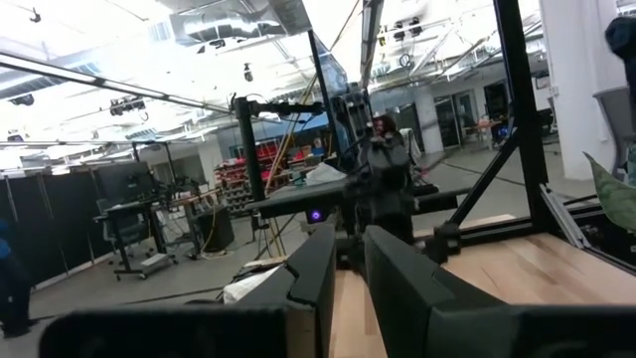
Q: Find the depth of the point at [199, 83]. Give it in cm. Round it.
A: 463 cm
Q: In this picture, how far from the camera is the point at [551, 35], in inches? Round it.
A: 127 in
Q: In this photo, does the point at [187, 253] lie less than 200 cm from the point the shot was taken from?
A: no
